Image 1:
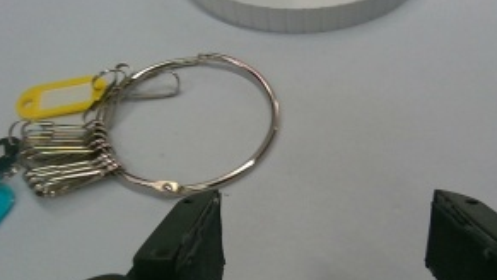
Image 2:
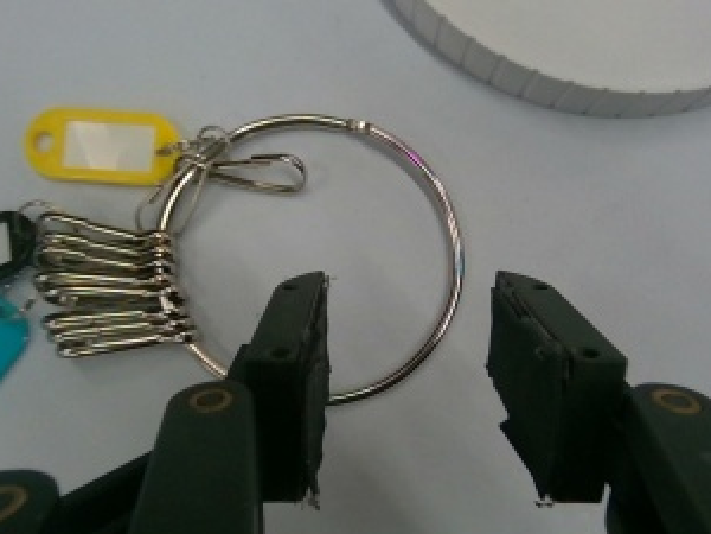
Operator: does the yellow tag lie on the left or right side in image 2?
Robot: left
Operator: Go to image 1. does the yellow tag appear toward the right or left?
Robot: left
